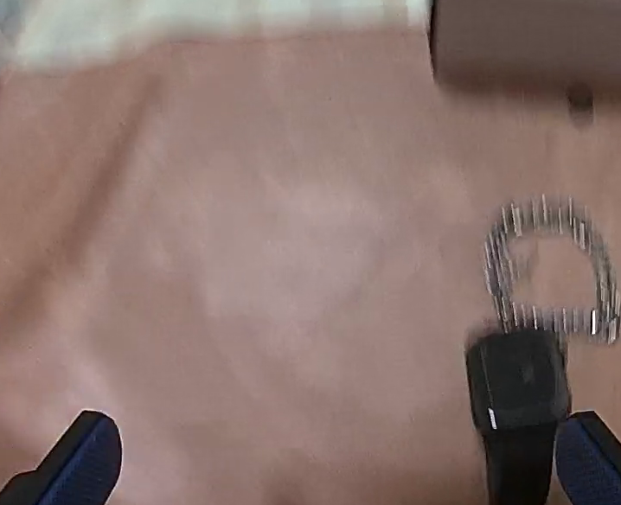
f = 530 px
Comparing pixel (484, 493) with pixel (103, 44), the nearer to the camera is pixel (484, 493).
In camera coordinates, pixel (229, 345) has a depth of 212 mm.
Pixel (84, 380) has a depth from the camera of 216 mm.
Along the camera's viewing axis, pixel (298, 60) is 246 mm out.
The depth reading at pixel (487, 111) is 224 mm.
